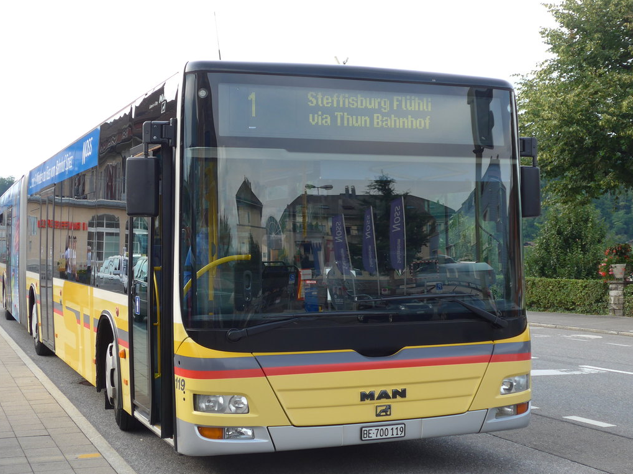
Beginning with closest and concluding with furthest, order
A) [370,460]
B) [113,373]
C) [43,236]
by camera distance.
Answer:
[370,460]
[113,373]
[43,236]

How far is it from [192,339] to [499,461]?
9.18 feet

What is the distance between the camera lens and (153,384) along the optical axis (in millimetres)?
6462

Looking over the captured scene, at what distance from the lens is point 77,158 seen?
10.1 meters

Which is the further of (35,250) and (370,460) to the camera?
(35,250)

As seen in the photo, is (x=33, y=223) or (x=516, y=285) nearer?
(x=516, y=285)

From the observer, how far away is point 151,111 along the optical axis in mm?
6786

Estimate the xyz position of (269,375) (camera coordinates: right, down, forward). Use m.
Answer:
(-0.31, 0.90, 5.60)

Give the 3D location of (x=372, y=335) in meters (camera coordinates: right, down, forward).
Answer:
(0.38, 0.67, 5.84)

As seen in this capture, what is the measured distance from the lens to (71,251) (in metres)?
10.1

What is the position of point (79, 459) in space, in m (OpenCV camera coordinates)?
(-1.89, 1.77, 6.78)

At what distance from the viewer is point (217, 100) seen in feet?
18.9

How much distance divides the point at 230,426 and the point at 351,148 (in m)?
2.05

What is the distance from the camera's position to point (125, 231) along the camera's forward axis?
24.3 feet

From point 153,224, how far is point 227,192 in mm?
1060

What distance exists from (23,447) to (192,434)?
2.32 meters

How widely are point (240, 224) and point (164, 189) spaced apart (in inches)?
30.4

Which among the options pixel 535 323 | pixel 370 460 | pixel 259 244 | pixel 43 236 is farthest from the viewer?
pixel 535 323

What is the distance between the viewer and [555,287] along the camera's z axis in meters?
27.3

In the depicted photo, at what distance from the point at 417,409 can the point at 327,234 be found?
1.37 meters

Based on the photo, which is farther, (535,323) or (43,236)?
(535,323)

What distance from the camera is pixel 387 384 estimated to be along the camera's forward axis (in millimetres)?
5890

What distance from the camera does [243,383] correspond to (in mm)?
5554
